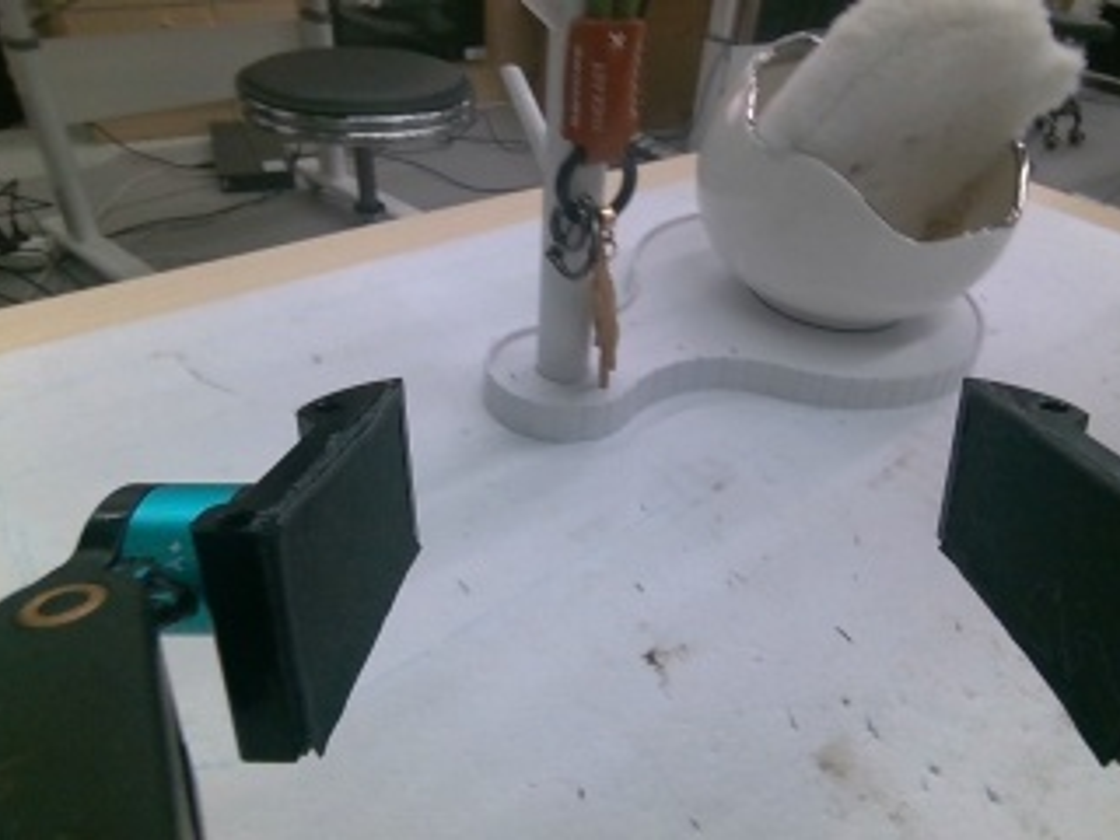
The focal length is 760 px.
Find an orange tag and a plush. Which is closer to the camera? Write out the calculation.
Orange tag: at (603, 43), depth ≈ 20.3 cm
Plush: at (929, 78), depth ≈ 26.0 cm
Depths: 20.3 < 26.0
Answer: orange tag
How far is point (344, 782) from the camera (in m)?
0.170
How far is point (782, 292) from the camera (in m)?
0.314
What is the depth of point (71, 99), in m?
1.409
